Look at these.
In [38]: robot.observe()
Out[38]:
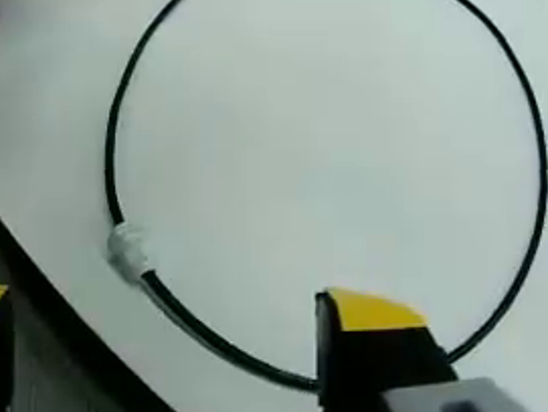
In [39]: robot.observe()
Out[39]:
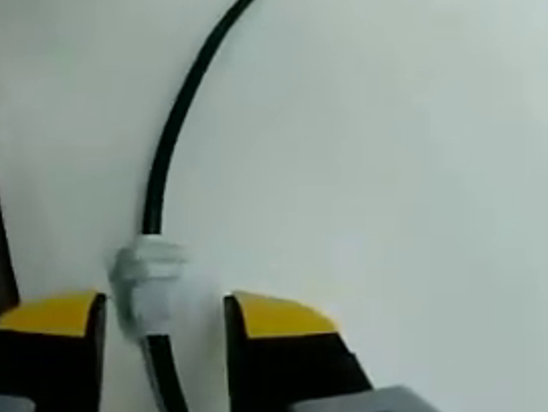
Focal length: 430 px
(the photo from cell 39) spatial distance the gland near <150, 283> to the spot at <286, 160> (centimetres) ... 7
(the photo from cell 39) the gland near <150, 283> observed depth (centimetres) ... 13
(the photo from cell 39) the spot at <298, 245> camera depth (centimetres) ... 16
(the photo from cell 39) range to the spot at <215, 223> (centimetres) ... 15
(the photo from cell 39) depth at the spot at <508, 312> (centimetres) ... 16
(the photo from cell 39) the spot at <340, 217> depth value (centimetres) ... 16
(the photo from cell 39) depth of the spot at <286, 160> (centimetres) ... 17
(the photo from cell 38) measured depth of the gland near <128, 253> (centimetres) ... 23
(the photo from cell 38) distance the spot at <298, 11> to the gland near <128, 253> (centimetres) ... 27
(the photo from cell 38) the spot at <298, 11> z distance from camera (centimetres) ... 36
